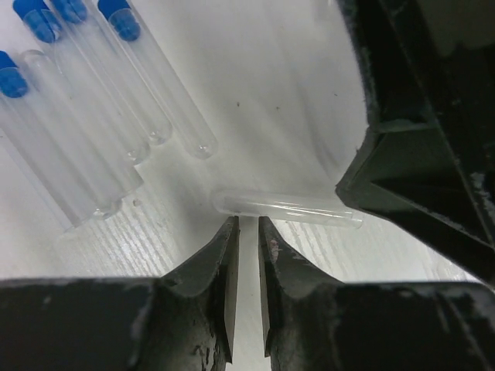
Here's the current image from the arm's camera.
Prompt: To slide the tube at column 138, row 42 toward the centre of the photo, which side of it should you push on, left or right?
Response: left

Prompt: Relative to the blue lid at column 71, row 15, is the camera's pointing error a leftward one?
Response: no

